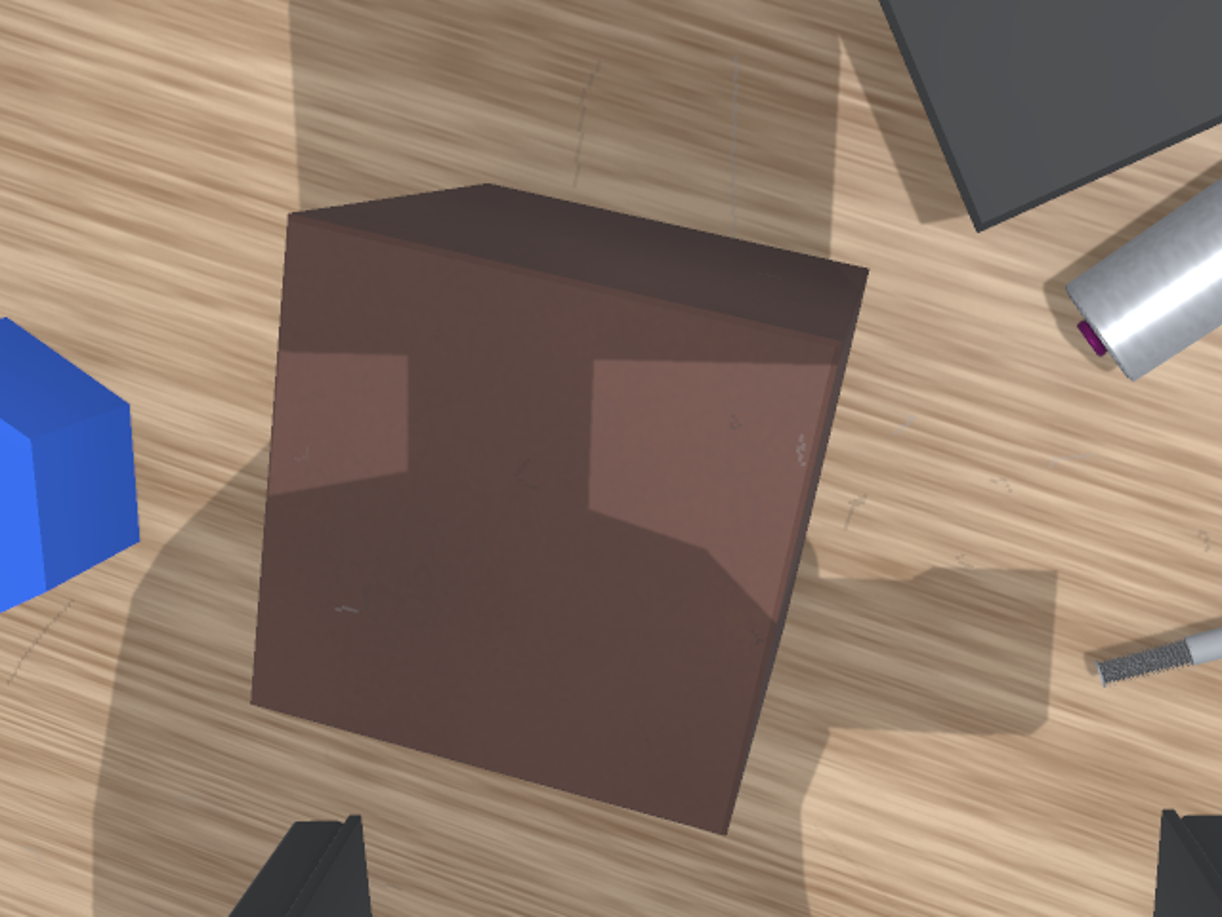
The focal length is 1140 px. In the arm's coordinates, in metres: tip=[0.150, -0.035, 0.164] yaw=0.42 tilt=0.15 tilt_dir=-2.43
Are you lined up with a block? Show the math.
Block: pixel (543, 486)
Going straight down, the gripper lands at: (827, 570)
Gap right in the image ≈ -0.022 m
Gap up in the image ≈ 0.029 m
Image right, in the arm's axes = (cos(yaw), sin(yaw)) = (cos(0.42), sin(0.42)) = (0.913, 0.408)
Image up, in the arm's axes = (-sin(yaw), cos(yaw)) = (-0.408, 0.913)
Move = gap right × image right + gap up × image up = -0.022 × (0.913, 0.408) + 0.029 × (-0.408, 0.913) = (-0.032, 0.018) m
Target = tip + move = (0.150, -0.035) + (-0.032, 0.018) = (0.118, -0.017) m
Distance to move = √((-0.032)² + 0.018²) = 0.037 m
Lined up (within 0.02 m)? 0.037 ≥ 0.02, so no
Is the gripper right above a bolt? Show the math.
Bolt: pixel (1203, 646)
Going straight down, the gripper lands at: (827, 570)
Gap right in the image ≈ 0.050 m
Gap up in the image ≈ -0.006 m
Image right, in the arm's axes = (cos(yaw), sin(yaw)) = (cos(0.42), sin(0.42)) = (0.913, 0.408)
Image up, in the arm's axes = (-sin(yaw), cos(yaw)) = (-0.408, 0.913)
Move = gap right × image right + gap up × image up = 0.050 × (0.913, 0.408) + (-0.006) × (-0.408, 0.913) = (0.048, 0.015) m
Target = tip + move = (0.150, -0.035) + (0.048, 0.015) = (0.198, -0.020) m
Distance to move = √(0.048² + 0.015²) = 0.050 m
Lined up (within 0.02 m)? 0.050 ≥ 0.02, so no
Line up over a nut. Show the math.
Nut: pixel (27, 465)
Going straight down, the gripper lands at: (827, 570)
Gap right in the image ≈ -0.106 m
Gap up in the image ≈ 0.018 m
Image right, in the arm's axes = (cos(yaw), sin(yaw)) = (cos(0.42), sin(0.42)) = (0.913, 0.408)
Image up, in the arm's axes = (-sin(yaw), cos(yaw)) = (-0.408, 0.913)
Move = gap right × image right + gap up × image up = -0.106 × (0.913, 0.408) + 0.018 × (-0.408, 0.913) = (-0.104, -0.027) m
Target = tip + move = (0.150, -0.035) + (-0.104, -0.027) = (0.046, -0.062) m
Distance to move = √((-0.104)² + (-0.027)²) = 0.107 m
Lined up to begin with (within 0.02 m)? 0.107 ≥ 0.02, so no
